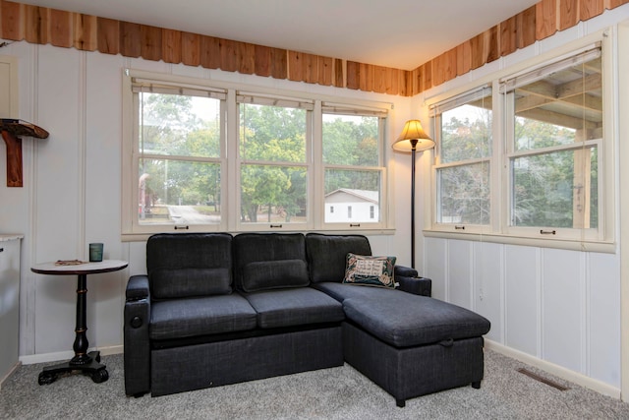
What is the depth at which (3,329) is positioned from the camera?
8.14 ft

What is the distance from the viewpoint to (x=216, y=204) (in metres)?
3.43

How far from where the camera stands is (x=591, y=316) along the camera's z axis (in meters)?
2.45

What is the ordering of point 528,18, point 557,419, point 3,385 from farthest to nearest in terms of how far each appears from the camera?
1. point 528,18
2. point 3,385
3. point 557,419

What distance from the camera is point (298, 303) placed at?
2.68m

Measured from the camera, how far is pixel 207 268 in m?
3.01

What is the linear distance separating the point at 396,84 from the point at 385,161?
883 millimetres

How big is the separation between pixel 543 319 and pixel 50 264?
3577mm

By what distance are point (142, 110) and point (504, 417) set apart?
343 centimetres

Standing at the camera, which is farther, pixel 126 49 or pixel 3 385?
pixel 126 49

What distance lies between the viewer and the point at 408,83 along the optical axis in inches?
166

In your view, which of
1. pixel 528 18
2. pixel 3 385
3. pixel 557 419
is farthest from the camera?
pixel 528 18

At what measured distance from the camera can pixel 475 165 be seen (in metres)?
3.46

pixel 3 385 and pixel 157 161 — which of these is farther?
pixel 157 161

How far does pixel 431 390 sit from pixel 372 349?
41 centimetres

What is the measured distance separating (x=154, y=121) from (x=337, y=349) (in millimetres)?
2436

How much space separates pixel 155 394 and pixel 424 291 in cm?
210

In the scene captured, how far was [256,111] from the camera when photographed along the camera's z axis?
141 inches

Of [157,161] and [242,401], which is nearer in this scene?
[242,401]

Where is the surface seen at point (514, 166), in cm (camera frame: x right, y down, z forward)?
(166, -36, 309)

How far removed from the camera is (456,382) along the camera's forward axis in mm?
2340

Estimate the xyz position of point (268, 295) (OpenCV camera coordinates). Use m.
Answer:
(-0.35, 0.66, 2.88)

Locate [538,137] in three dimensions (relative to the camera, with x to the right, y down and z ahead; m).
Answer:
(1.73, -0.56, 2.89)
